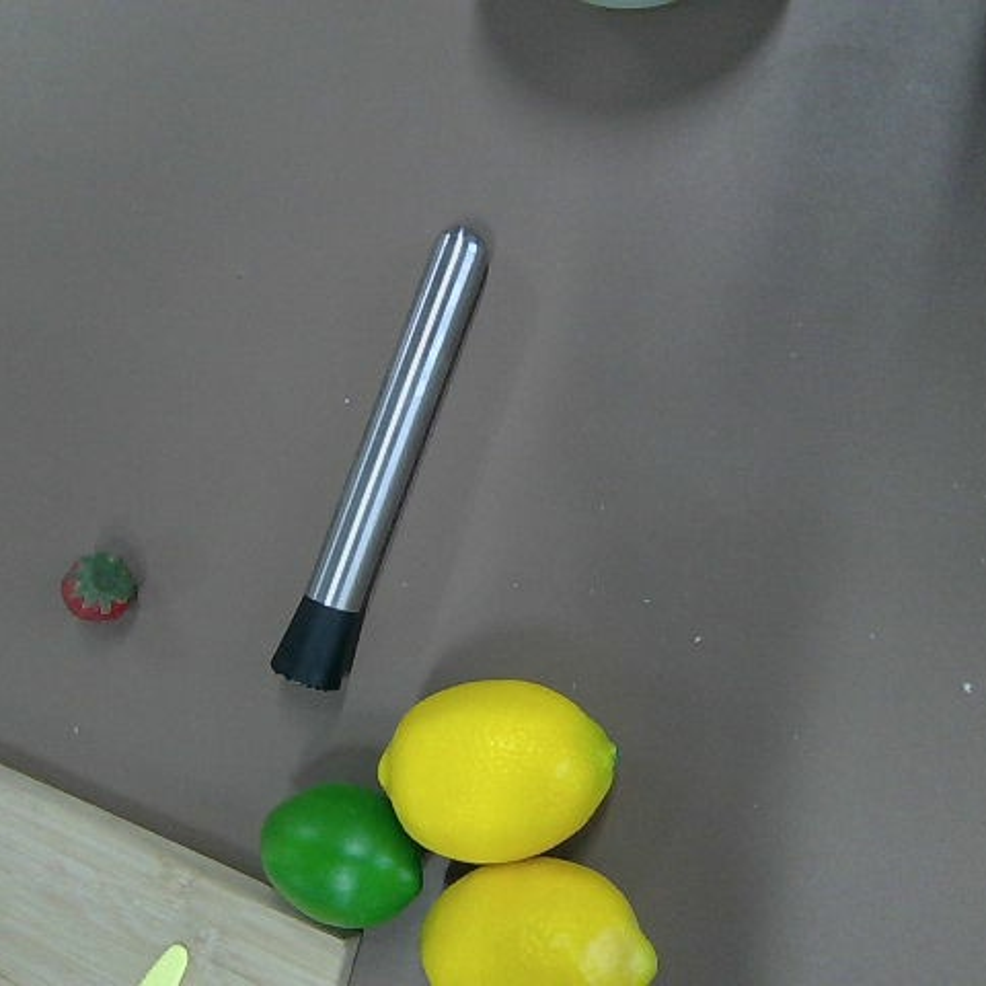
**Question:** If you walked around to the far side and faced the camera, would the lemon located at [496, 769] be on your left or right relative to the strawberry located at [99, 586]?
[1] left
[2] right
**Answer:** 1

**Question:** If a gripper can open just wide enough to grasp the lemon, can it open wide enough to grasp the strawberry located at [99, 586]?
[1] yes
[2] no
**Answer:** 1

**Question:** In the camera image, is it false that the lemon isn't on the strawberry located at [99, 586]'s right?
[1] yes
[2] no
**Answer:** 1

**Question:** If rows were numbered upward starting from the bottom edge, which of the lemon or the strawberry located at [99, 586] would be in a lower-numbered row?
[1] the lemon
[2] the strawberry
**Answer:** 1

**Question:** If the photo is rotated 90 degrees clockwise, which ends up farther left: the lemon or the strawberry located at [99, 586]?
[1] the strawberry
[2] the lemon
**Answer:** 2

